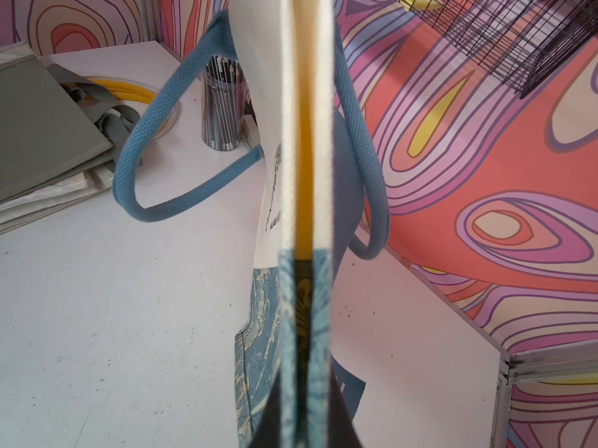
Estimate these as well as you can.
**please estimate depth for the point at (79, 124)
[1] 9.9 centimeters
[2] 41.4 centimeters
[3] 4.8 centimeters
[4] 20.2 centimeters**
2

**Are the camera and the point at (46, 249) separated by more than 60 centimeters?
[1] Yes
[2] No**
2

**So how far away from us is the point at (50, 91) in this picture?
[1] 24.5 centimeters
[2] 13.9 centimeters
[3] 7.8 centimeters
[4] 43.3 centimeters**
4

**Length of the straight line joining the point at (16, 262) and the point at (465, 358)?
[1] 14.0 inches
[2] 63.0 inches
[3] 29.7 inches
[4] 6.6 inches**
3

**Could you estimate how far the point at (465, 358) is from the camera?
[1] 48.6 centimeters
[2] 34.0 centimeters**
1

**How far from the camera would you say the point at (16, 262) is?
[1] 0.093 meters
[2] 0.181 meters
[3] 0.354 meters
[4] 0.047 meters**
3

